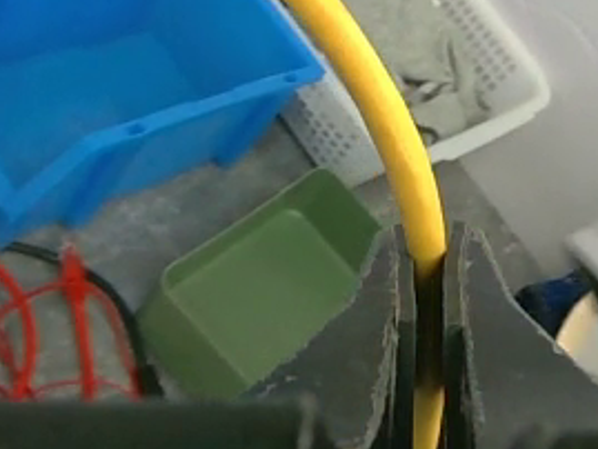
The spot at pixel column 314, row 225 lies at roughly 706 mm from the camera.
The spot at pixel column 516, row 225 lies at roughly 850 mm from the camera.
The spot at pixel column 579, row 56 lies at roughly 783 mm from the camera.
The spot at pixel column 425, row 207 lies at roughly 124 mm from the camera.
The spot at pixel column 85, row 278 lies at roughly 592 mm from the camera.
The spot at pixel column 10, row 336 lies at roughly 556 mm from the camera.
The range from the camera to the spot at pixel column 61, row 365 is 561 mm.
